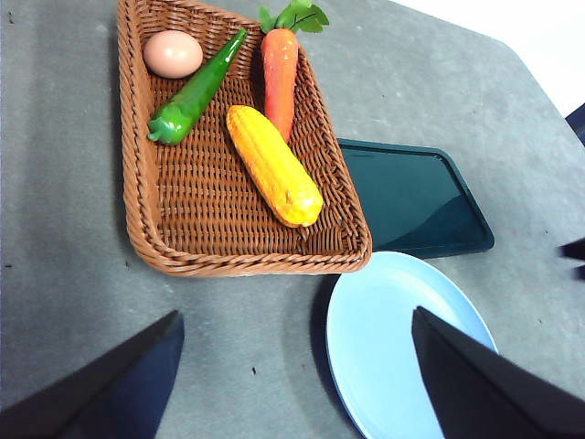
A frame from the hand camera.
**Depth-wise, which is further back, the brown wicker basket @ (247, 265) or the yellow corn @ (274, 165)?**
I think the yellow corn.

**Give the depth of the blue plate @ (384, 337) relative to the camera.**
388 mm from the camera.

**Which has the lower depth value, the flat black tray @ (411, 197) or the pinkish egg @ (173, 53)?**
The pinkish egg.

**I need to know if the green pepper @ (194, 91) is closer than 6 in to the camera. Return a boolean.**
false

